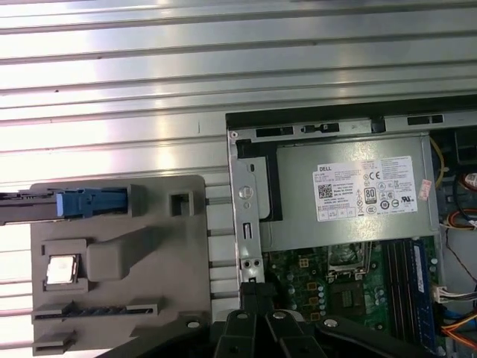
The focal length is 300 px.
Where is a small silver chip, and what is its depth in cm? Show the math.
Pixel: (62, 271)
Endpoints: (47, 269), (77, 269)
Apparent span = 77 - 47 = 30 px
Real span ≈ 3.6 cm
Distance from the camera = focal length · real span / apparent span = 300 · 3.6 / 30 = 36.0 cm
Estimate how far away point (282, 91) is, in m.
0.387
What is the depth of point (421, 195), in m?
0.223
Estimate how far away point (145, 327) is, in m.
0.361
